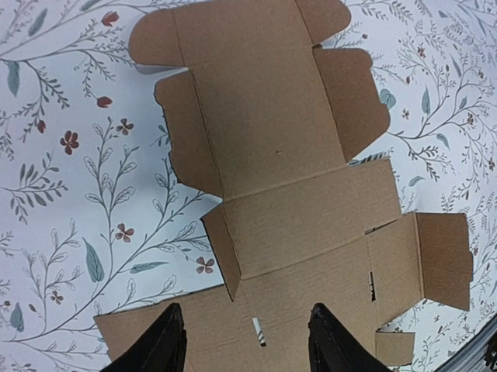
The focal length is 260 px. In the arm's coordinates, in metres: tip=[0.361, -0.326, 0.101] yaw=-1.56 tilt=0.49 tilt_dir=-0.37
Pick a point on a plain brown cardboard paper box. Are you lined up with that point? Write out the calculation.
Plain brown cardboard paper box: pixel (269, 112)
Spot straight below the gripper: (226, 269)
Gap right in the picture ≈ 0.035 m
Gap up in the picture ≈ 0.106 m
Picture right, in the arm's axes = (cos(yaw), sin(yaw)) = (cos(-1.56), sin(-1.56)) = (0.011, -1.000)
Picture up, in the arm's axes = (-sin(yaw), cos(yaw)) = (1.000, 0.011)
Move = gap right · picture right + gap up · picture up = 0.035 · (0.011, -1.000) + 0.106 · (1.000, 0.011) = (0.106, -0.034) m
Goal = tip + move = (0.361, -0.326) + (0.106, -0.034) = (0.467, -0.360) m
Distance to move = √(0.106² + (-0.034)²) = 0.111 m
Lined up (within 0.02 m)? 0.111 ≥ 0.02, so no
